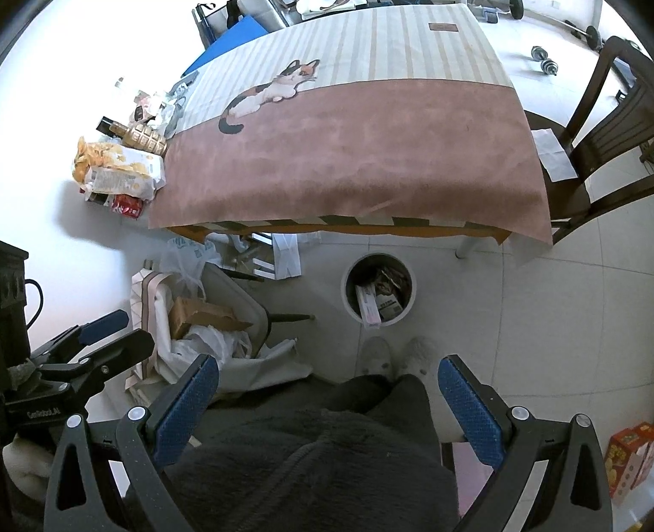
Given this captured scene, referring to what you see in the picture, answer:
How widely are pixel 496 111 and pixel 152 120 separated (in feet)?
3.276

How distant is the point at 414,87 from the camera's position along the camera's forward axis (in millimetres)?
422

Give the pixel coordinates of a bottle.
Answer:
(144, 139)

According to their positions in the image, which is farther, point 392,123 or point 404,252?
point 404,252

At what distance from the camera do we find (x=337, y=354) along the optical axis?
1.124m

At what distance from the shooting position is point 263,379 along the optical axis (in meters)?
0.851

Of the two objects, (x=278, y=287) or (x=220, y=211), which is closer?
(x=220, y=211)

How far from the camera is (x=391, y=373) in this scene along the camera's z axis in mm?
994

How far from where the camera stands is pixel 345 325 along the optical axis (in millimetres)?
1135

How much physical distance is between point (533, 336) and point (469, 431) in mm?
1098

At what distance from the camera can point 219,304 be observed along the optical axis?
858mm

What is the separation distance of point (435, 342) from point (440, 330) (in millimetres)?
52

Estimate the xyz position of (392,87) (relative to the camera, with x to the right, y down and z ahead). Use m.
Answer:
(0.131, -0.362, 0.438)

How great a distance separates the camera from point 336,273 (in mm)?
1192

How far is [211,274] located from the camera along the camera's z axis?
0.897m

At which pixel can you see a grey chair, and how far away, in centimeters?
(244, 303), 84.3 centimeters

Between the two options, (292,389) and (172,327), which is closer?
(172,327)

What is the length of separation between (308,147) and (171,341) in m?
0.623

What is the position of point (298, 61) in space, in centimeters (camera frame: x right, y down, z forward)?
(-7.6, -55.3, 55.5)
